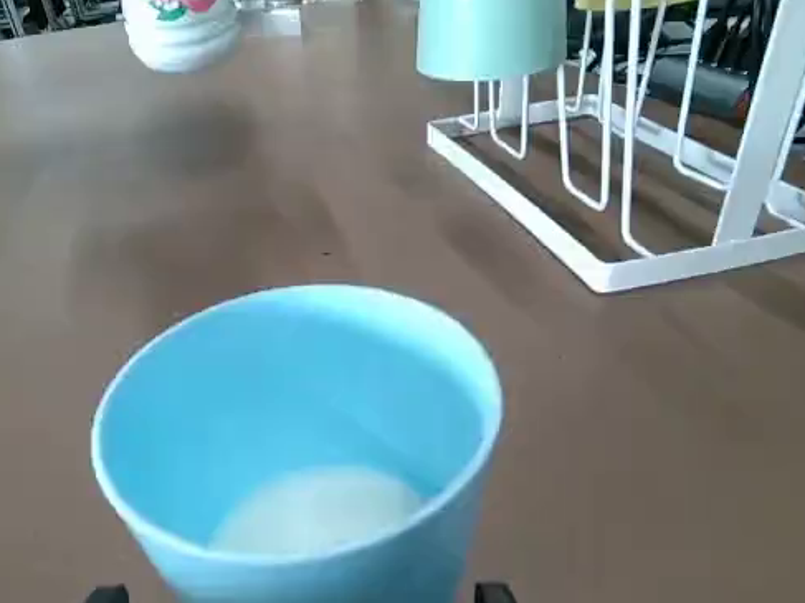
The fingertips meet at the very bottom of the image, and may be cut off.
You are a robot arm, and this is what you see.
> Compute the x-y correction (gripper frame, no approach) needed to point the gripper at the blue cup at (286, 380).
The sideways and vertical offset from the gripper's axis to the blue cup at (286, 380) is 5 mm left and 51 mm up.
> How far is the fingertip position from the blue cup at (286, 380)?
52 mm, roughly.
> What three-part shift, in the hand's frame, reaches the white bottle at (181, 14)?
It's 77 mm left, 219 mm up and 206 mm forward.
